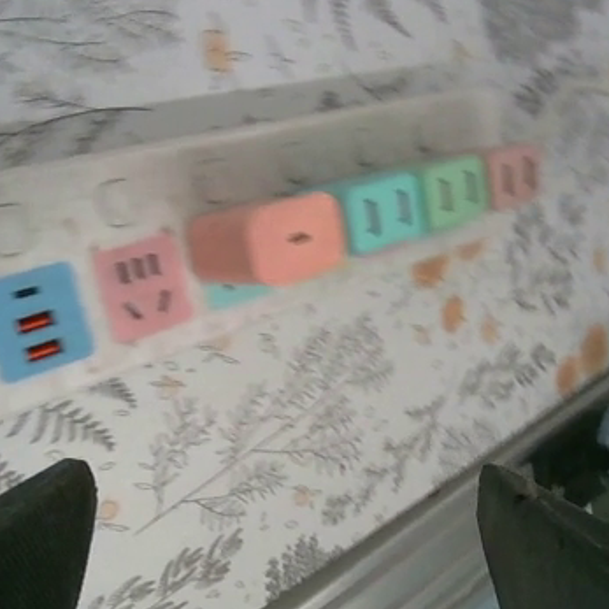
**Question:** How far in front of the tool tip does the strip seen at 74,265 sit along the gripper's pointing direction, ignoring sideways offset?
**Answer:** around 10.2 centimeters

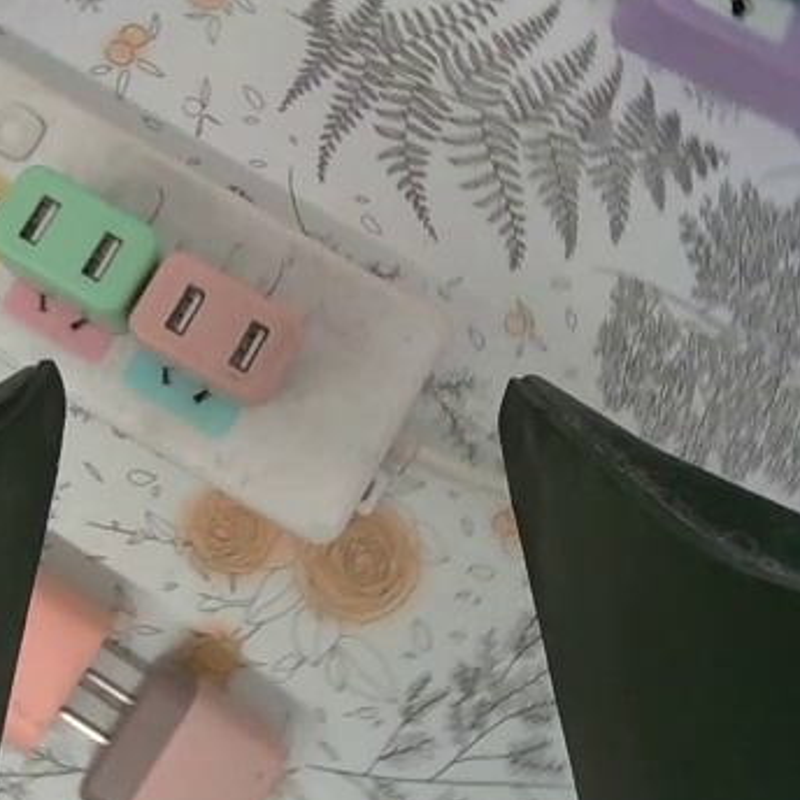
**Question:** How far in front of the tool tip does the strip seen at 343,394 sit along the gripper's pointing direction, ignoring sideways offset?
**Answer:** around 6.5 centimeters

